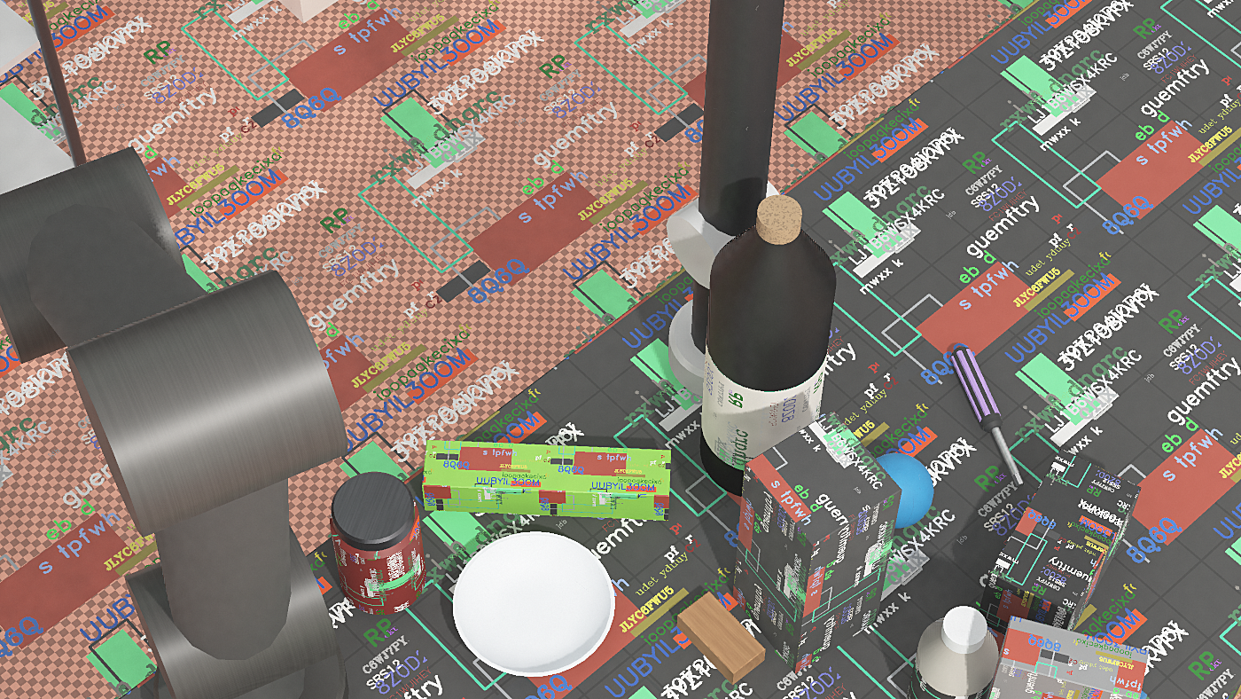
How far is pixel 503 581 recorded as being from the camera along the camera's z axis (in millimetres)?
1910

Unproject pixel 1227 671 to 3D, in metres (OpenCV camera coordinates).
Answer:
(0.445, 0.236, 1.879)

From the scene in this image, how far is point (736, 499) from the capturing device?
6.418 feet

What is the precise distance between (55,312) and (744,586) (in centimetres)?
60.6

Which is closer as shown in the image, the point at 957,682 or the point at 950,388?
the point at 957,682

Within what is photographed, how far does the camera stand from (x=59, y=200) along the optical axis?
5.173 feet

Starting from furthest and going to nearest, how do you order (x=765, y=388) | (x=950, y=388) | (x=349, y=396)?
1. (x=349, y=396)
2. (x=950, y=388)
3. (x=765, y=388)

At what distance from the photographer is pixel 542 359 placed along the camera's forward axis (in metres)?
3.12

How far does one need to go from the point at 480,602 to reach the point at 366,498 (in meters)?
0.13

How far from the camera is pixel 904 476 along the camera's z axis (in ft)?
6.24

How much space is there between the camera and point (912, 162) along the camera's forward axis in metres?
2.13

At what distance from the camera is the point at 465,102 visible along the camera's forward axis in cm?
333.2

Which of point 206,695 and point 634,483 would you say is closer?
point 206,695

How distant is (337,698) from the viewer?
1827 mm

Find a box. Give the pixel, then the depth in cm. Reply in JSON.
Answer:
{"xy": [547, 480], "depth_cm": 192.0}

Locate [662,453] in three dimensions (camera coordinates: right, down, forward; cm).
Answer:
(3.2, 7.9, 193.3)

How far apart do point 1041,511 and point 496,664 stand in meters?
0.41

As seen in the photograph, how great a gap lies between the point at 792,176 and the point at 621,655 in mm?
1471
